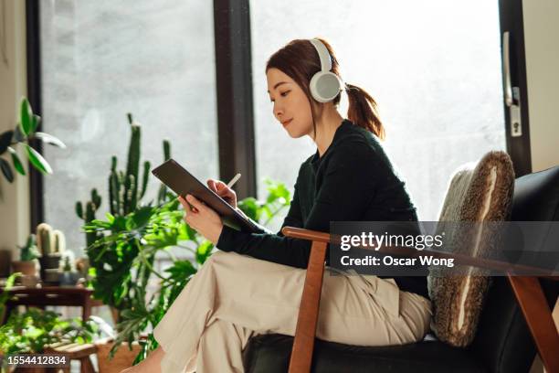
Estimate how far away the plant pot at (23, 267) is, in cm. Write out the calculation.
Edge pixels: (12, 268), (38, 268)
Real span ≈ 13.4 cm
Span in the image = 38 - 12 = 26 px
Focal length ≈ 660 px
Distance = focal length × real span / span in the image = 660 × 13.4 / 26 = 340.2 cm
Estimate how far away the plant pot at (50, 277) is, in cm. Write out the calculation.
Edge pixels: (42, 276), (61, 276)
Real span ≈ 8.7 cm
Span in the image = 61 - 42 = 19 px
Distance = focal length × real span / span in the image = 660 × 8.7 / 19 = 302.2 cm
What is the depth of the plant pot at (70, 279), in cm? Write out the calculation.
Edge pixels: (60, 278), (79, 278)
Real span ≈ 8.6 cm
Span in the image = 79 - 60 = 19 px
Distance = focal length × real span / span in the image = 660 × 8.6 / 19 = 298.7 cm
